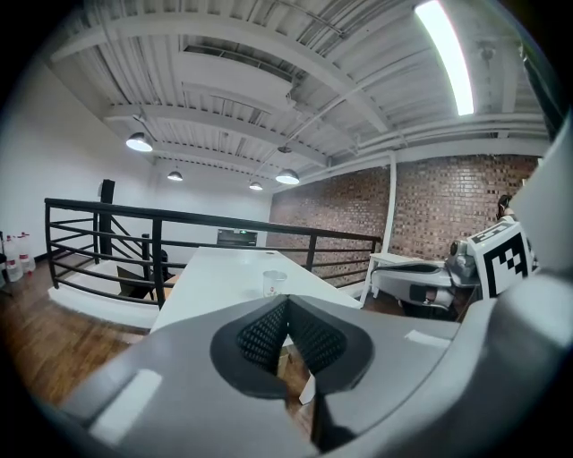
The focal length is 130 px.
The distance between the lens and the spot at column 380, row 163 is 2.27 m.
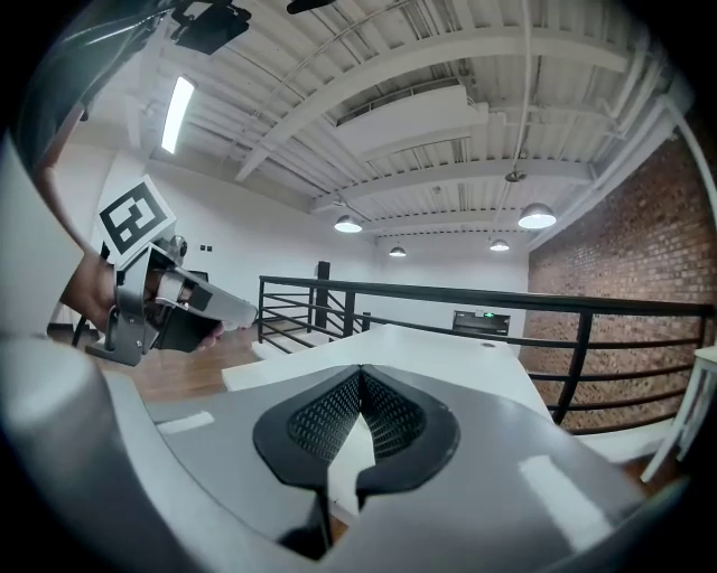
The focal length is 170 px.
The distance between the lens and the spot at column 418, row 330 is 0.83 m.
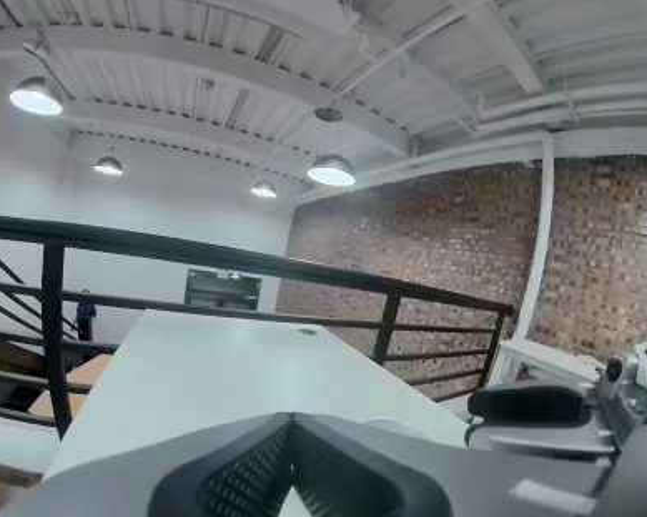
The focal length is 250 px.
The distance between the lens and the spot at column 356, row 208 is 4.33 m.
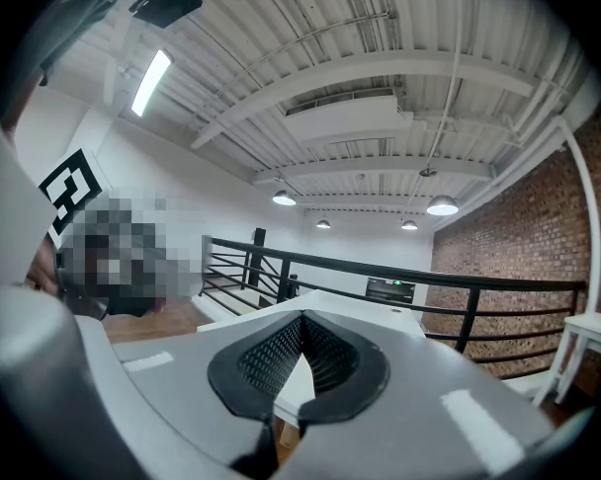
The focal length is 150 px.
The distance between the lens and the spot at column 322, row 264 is 1.11 m.
